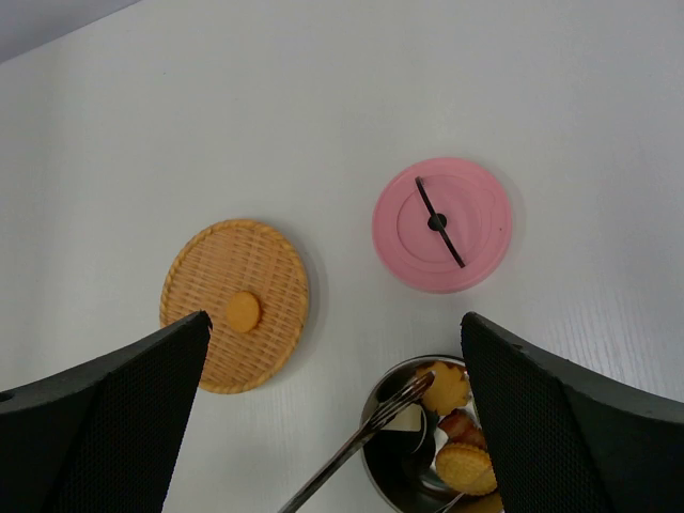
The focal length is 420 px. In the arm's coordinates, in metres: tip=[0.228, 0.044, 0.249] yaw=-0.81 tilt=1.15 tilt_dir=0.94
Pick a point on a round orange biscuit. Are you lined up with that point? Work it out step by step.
Round orange biscuit: at (462, 464)
Spot straight below the gripper: (433, 344)
Gap right in the image ≈ 0.022 m
Gap up in the image ≈ -0.090 m
Image right, in the arm's axes = (cos(yaw), sin(yaw)) = (cos(-0.81), sin(-0.81)) = (0.689, -0.724)
Image up, in the arm's axes = (-sin(yaw), cos(yaw)) = (0.724, 0.689)
Move = gap right * image right + gap up * image up = 0.022 * (0.689, -0.724) + (-0.090) * (0.724, 0.689) = (-0.050, -0.078) m
New position = tip + move = (0.228, 0.044) + (-0.050, -0.078) = (0.178, -0.034) m
Distance to move = sqrt((-0.050)^2 + (-0.078)^2) = 0.093 m
Lined up (within 0.02 m)? 0.093 >= 0.02, so no
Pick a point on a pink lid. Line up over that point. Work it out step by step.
Pink lid: at (462, 189)
Spot straight below the gripper: (433, 344)
Gap right in the image ≈ 0.034 m
Gap up in the image ≈ 0.133 m
Image right, in the arm's axes = (cos(yaw), sin(yaw)) = (cos(-0.81), sin(-0.81)) = (0.689, -0.724)
Image up, in the arm's axes = (-sin(yaw), cos(yaw)) = (0.724, 0.689)
Move = gap right * image right + gap up * image up = 0.034 * (0.689, -0.724) + 0.133 * (0.724, 0.689) = (0.120, 0.067) m
New position = tip + move = (0.228, 0.044) + (0.120, 0.067) = (0.348, 0.111) m
Distance to move = sqrt(0.120^2 + 0.067^2) = 0.137 m
Lined up already (within 0.02 m)? 0.137 >= 0.02, so no
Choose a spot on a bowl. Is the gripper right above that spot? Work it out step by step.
Bowl: at (398, 456)
Spot straight below the gripper: (433, 344)
Gap right in the image ≈ -0.029 m
Gap up in the image ≈ -0.090 m
Image right, in the arm's axes = (cos(yaw), sin(yaw)) = (cos(-0.81), sin(-0.81)) = (0.689, -0.724)
Image up, in the arm's axes = (-sin(yaw), cos(yaw)) = (0.724, 0.689)
Move = gap right * image right + gap up * image up = -0.029 * (0.689, -0.724) + (-0.090) * (0.724, 0.689) = (-0.085, -0.041) m
New position = tip + move = (0.228, 0.044) + (-0.085, -0.041) = (0.143, 0.003) m
Distance to move = sqrt((-0.085)^2 + (-0.041)^2) = 0.094 m
Lined up (within 0.02 m)? 0.094 >= 0.02, so no
